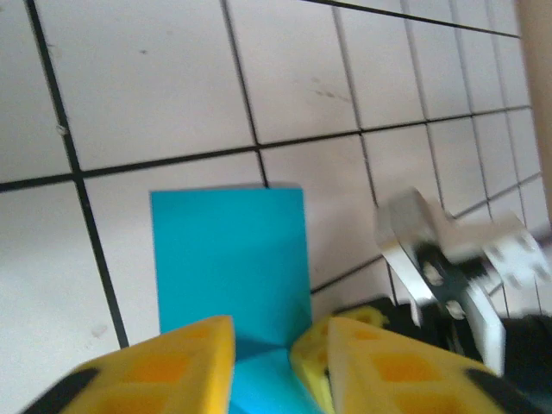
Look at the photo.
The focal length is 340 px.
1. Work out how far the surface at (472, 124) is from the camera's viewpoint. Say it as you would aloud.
thirty-eight centimetres
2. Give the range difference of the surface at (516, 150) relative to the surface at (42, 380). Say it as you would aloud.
thirty-two centimetres
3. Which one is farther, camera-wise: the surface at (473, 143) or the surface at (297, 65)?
the surface at (473, 143)
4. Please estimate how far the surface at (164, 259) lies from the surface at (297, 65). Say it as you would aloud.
sixteen centimetres
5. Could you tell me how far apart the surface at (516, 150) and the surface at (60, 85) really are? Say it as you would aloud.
fifty-two centimetres
